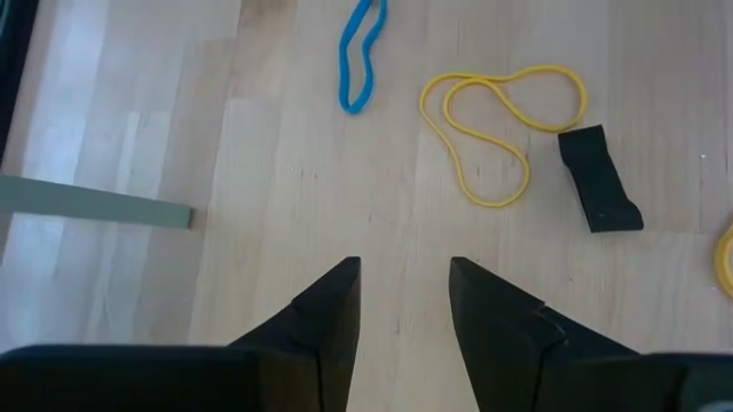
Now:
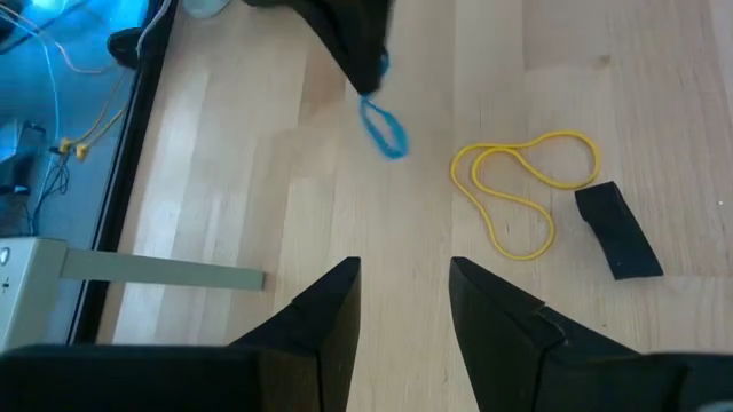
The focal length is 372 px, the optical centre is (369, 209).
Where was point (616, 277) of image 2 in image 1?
[593, 230]
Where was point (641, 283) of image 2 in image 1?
[616, 236]
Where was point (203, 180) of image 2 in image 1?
[114, 93]
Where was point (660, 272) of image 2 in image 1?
[640, 227]
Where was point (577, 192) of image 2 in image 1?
[561, 136]
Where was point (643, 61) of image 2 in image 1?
out of view
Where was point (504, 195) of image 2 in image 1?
[478, 133]
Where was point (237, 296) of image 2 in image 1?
[158, 235]
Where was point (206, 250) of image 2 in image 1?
[120, 177]
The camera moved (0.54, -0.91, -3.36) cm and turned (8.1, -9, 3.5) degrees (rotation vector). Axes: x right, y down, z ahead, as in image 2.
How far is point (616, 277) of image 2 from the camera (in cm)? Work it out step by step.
Same point in image 1: (593, 230)
Lens distortion: small
Corrected for the turn = (593, 230) rotated by (-8.1, 9, -3.5) degrees = (689, 272)
Shift in x = 689 − 616 = 73 px
Pixels from centre = 689 − 369 = 320 px
Depth = (focal length × move right − pixels from centre × move ahead) / shift = (372 × 0.54 − 320 × (-3.36)) / 73 = (200.88 − (-1075.2)) / 73 = 1276.08 / 73 = 17.5 cm
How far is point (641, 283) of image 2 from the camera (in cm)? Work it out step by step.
Same point in image 1: (616, 236)
Lens distortion: small
Corrected for the turn = (616, 236) rotated by (-8.1, 9, -3.5) degrees = (720, 278)
Shift in x = 720 − 641 = 79 px
Pixels from centre = 720 − 369 = 351 px
Depth = (focal length × move right − pixels from centre × move ahead) / shift = (372 × 0.54 − 351 × (-3.36)) / 79 = (200.88 − (-1179.36)) / 79 = 1380.24 / 79 = 17.5 cm
